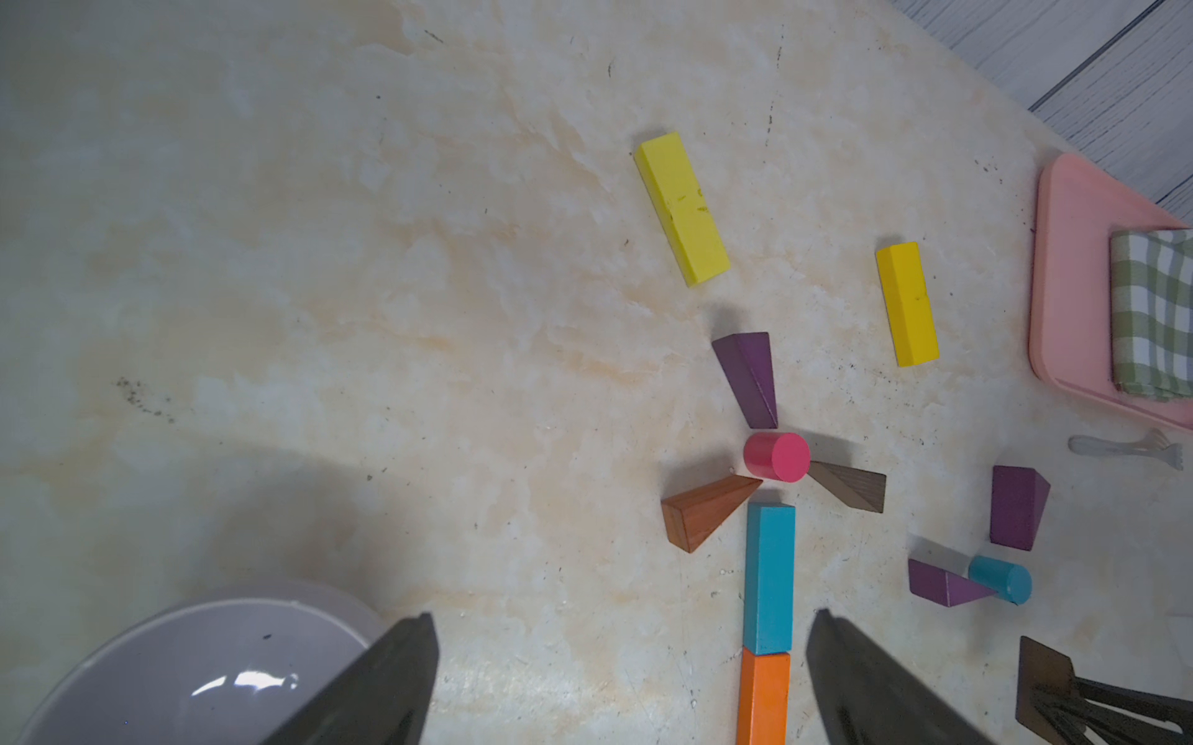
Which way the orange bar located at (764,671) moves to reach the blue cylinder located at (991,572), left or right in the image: right.
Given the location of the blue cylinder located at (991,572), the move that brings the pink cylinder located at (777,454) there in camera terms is 0.20 meters to the right, 0.10 meters down and 0.07 meters forward.
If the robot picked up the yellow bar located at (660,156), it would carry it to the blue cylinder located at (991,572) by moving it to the right in the frame.
